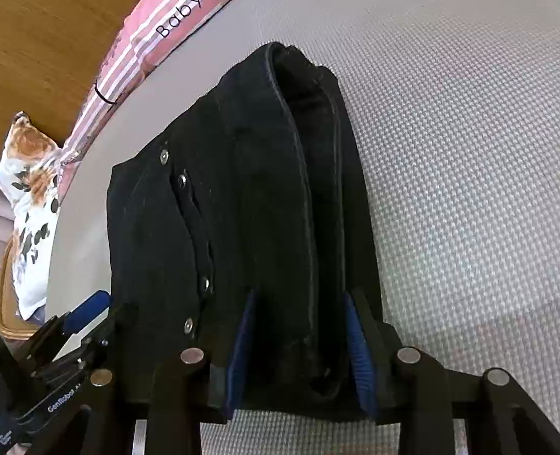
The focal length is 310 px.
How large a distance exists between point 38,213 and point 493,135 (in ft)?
3.553

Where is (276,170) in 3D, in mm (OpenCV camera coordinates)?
(-1, -23, 126)

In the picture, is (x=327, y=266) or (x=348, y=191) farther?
(x=348, y=191)

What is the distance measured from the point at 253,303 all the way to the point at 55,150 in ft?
3.256

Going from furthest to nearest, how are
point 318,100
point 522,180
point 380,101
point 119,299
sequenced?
point 119,299 > point 380,101 > point 318,100 > point 522,180

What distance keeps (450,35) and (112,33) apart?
0.706 m

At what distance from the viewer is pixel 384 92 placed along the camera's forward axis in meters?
0.167

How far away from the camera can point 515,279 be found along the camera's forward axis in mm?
100

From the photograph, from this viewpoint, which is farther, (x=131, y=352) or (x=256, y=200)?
(x=131, y=352)

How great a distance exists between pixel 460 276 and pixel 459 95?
9.7 cm

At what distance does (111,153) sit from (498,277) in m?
0.544

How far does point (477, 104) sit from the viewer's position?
128 millimetres

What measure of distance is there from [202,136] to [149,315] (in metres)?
0.131

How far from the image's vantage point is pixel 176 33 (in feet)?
1.300

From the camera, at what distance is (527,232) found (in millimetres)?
101

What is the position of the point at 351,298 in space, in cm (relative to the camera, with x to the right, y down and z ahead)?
(2.6, 2.6, 10.9)

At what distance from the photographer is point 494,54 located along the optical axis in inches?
4.90

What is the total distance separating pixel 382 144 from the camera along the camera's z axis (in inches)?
6.26

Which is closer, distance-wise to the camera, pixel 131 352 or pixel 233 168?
pixel 233 168

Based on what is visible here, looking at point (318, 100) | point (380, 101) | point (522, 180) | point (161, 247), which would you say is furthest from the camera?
point (161, 247)

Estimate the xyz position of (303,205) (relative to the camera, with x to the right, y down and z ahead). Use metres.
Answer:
(0.009, -0.008, 0.119)

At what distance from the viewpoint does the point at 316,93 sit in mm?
144

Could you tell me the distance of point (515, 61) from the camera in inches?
4.54
